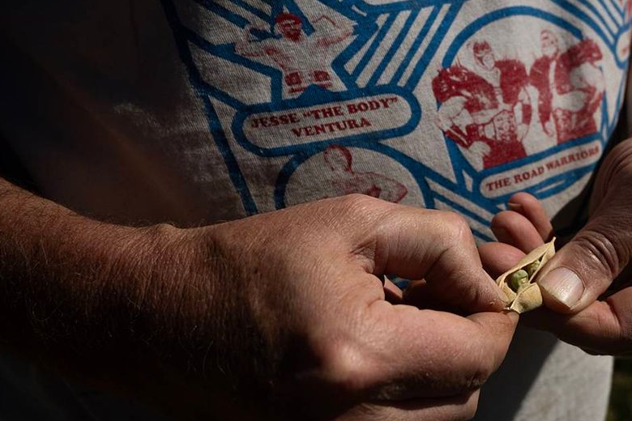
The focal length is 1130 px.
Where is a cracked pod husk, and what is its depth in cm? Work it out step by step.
Position in the image: (525, 280)
Endpoints: (510, 310), (552, 239)
Apparent span = √((552 − 510)² + (310 − 239)²) = 82 px
True span ≈ 2.4 cm
Depth = focal length × true span ÷ apparent span = 1130 × 2.4 ÷ 82 = 33.1 cm
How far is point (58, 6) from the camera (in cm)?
32.1
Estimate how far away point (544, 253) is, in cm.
33.6
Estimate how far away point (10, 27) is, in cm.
32.6
